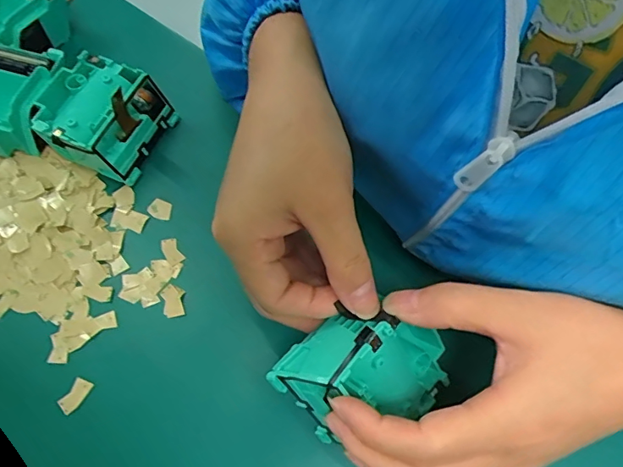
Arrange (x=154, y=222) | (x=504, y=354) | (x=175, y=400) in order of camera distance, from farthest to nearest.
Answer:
(x=154, y=222) → (x=175, y=400) → (x=504, y=354)

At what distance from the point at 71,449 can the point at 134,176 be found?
0.592 feet

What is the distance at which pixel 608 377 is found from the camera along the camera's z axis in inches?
8.00

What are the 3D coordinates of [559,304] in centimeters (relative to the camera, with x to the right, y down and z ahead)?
(11.1, 3.2, 21.6)

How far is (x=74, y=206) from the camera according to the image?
334 millimetres

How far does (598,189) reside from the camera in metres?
0.190

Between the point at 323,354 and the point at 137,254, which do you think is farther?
the point at 137,254

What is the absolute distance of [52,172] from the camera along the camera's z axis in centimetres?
34.9

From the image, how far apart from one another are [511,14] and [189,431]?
0.276 metres

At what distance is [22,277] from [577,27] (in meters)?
0.335

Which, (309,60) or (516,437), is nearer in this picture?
(516,437)

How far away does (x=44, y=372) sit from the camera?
0.294 metres

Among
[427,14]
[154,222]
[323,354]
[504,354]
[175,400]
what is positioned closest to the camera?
[427,14]

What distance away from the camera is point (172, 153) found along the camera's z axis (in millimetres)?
370

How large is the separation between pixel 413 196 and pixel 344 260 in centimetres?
5.3

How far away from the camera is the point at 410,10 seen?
19.5 centimetres

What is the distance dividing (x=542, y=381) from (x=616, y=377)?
3.3cm

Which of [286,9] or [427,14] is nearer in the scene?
[427,14]

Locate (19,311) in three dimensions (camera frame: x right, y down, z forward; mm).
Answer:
(-189, 51, 310)

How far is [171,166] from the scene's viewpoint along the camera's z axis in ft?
1.203

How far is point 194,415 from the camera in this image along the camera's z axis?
0.983 feet

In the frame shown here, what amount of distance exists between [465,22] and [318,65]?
78mm

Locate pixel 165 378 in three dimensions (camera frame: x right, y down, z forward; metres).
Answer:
(-0.092, 0.091, 0.301)
